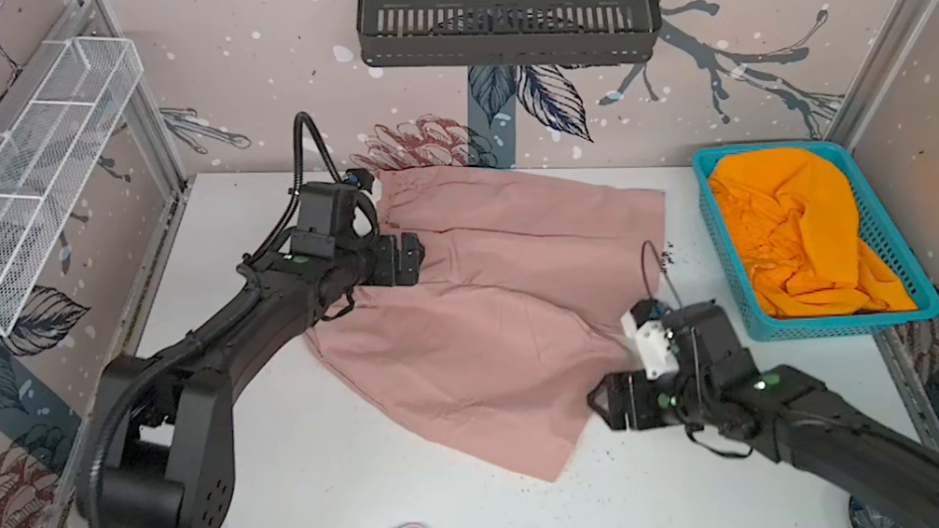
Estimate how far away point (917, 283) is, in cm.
96.0
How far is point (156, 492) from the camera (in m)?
0.476
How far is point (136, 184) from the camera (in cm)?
116.0
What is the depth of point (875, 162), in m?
1.106
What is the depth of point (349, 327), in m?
1.015
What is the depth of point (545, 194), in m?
1.178
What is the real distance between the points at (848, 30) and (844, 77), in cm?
9.9
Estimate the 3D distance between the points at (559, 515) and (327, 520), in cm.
29.6
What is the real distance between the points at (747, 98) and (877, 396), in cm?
50.7
